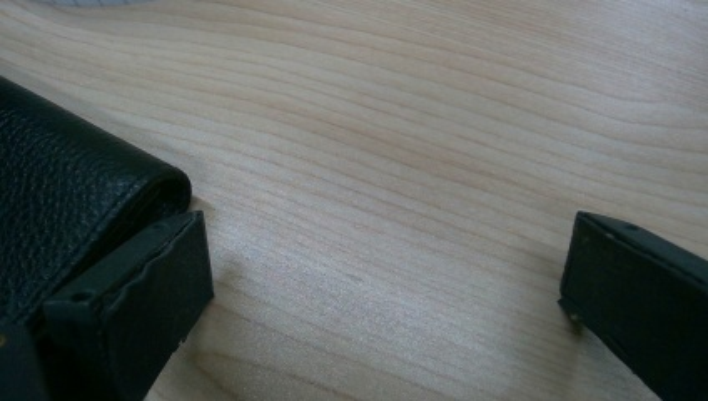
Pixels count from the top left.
**Question:** Would you say the surface at [174, 313] or the surface at [451, 284] is farther from the camera? Reply in plain English.
**Answer:** The surface at [451, 284] lies farther out.

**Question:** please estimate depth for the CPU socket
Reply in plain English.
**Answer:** There isn't a CPU socket in this view.

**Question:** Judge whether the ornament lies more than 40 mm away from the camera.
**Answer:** I can't spot any ornament.

**Question:** Which lies at a shorter distance from the camera: the surface at [274, 213] or the surface at [603, 69]? Reply in plain English.
**Answer:** I'd say the surface at [274, 213].

